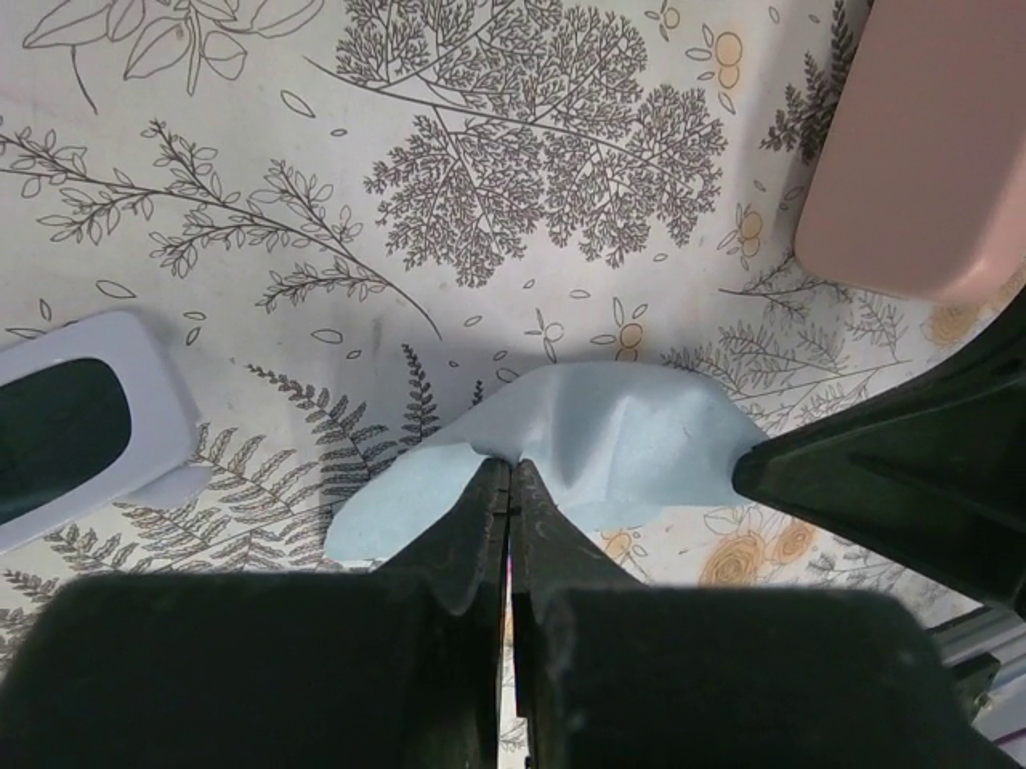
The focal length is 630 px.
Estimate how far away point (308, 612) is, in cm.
3.3
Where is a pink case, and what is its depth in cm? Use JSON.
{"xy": [917, 196], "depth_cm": 17.3}
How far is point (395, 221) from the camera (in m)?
0.172
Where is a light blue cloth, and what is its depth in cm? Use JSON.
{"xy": [626, 439], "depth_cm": 18.2}
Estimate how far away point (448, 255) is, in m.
0.182
